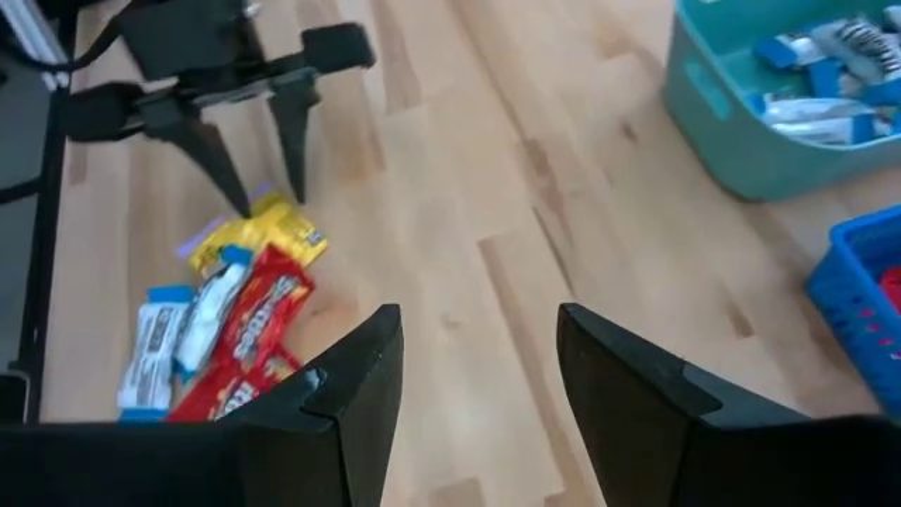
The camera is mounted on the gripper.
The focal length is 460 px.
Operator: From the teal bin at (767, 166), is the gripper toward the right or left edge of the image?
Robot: left
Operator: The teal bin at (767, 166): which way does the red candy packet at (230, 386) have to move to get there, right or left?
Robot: right
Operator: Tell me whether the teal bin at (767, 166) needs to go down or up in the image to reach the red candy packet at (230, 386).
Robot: down
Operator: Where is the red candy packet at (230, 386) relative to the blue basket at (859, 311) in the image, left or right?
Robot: left
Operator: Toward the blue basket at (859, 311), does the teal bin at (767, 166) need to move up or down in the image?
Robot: down
